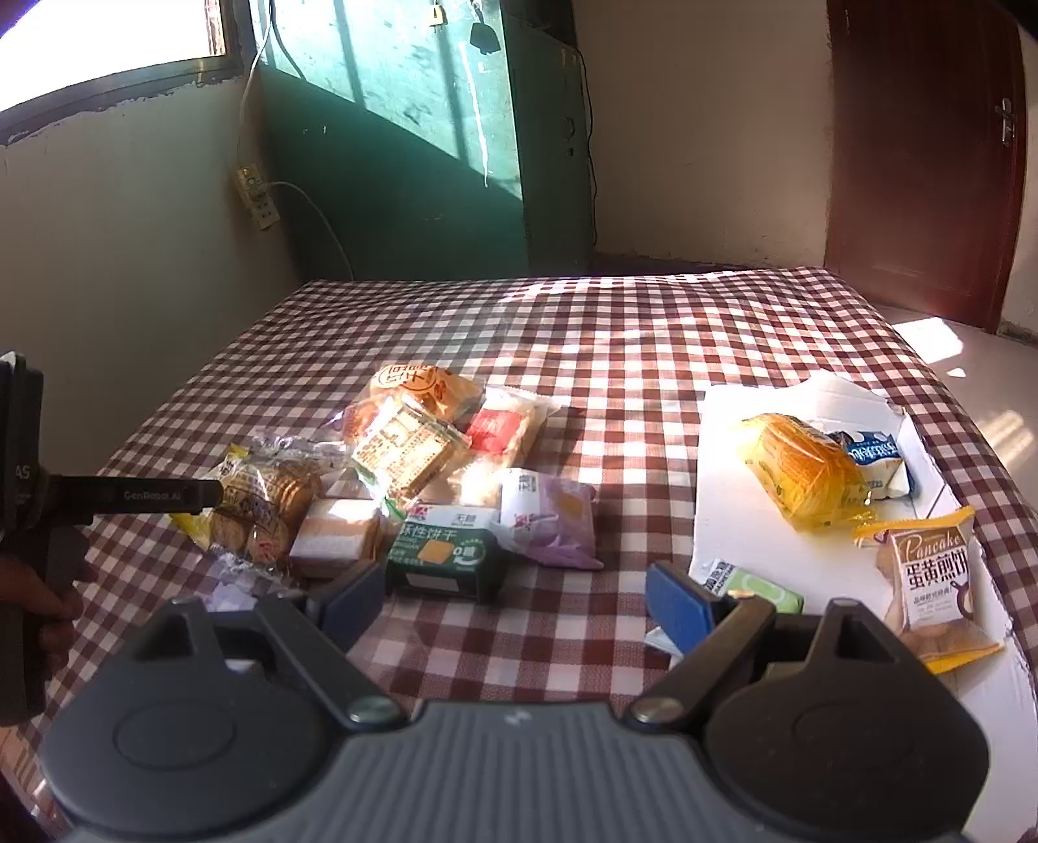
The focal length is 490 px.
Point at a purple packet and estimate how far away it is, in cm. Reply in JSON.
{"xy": [545, 513], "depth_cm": 24.7}
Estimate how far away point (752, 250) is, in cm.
145.4
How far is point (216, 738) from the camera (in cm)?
4.3
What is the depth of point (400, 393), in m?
0.329
